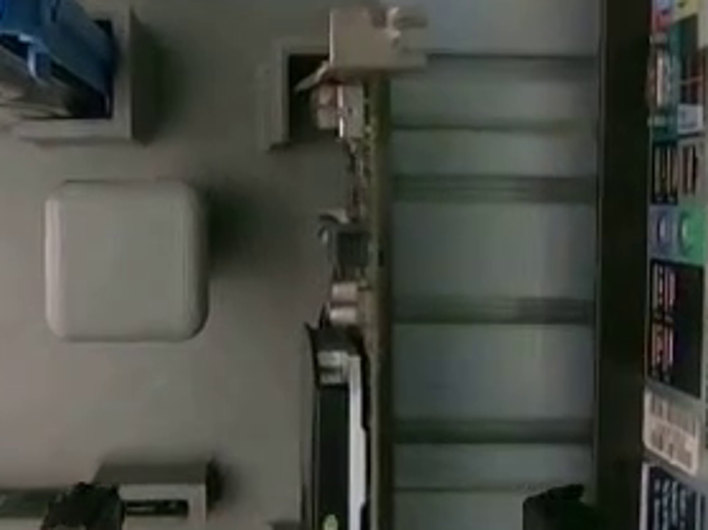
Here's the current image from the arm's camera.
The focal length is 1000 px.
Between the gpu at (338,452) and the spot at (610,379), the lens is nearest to the gpu at (338,452).
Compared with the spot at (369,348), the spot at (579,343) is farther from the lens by 0.087m.
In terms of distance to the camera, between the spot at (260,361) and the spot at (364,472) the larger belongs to the spot at (260,361).
